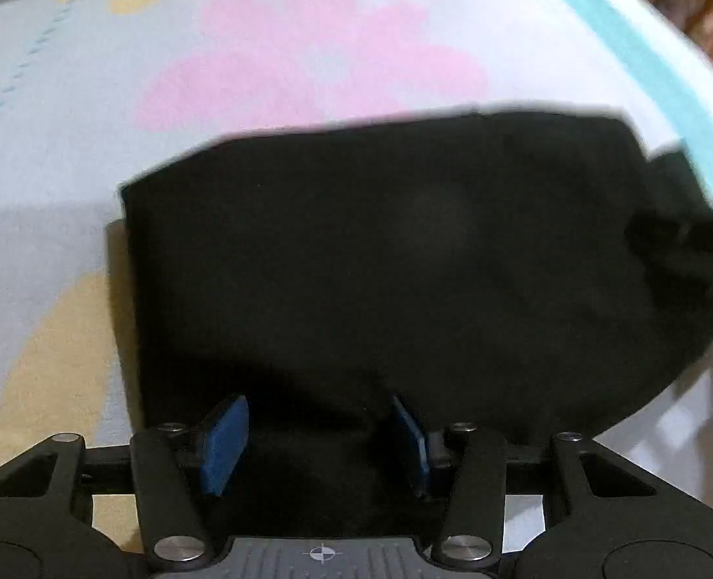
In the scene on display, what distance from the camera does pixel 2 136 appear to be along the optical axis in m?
0.227

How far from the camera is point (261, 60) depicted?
294mm

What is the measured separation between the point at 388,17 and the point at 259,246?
287mm

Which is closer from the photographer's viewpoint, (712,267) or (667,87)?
(712,267)

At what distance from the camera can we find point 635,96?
0.364 metres

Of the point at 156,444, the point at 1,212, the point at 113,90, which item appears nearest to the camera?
the point at 156,444

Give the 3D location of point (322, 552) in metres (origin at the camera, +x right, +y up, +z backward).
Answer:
(-0.004, -0.038, -0.061)

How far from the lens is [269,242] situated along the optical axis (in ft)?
0.583

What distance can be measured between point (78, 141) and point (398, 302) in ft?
0.665

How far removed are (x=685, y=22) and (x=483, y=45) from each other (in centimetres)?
194.2

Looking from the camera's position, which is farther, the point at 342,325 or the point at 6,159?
the point at 6,159

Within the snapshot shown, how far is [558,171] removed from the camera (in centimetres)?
21.9

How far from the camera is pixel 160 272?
172mm

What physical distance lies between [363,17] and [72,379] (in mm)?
342

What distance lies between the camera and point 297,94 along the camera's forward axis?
0.907 feet

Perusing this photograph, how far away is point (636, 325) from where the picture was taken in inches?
7.46

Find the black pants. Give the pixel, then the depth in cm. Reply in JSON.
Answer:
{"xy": [390, 262], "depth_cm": 18.1}

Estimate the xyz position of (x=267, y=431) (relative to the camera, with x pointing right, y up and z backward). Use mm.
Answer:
(-28, -45, -147)
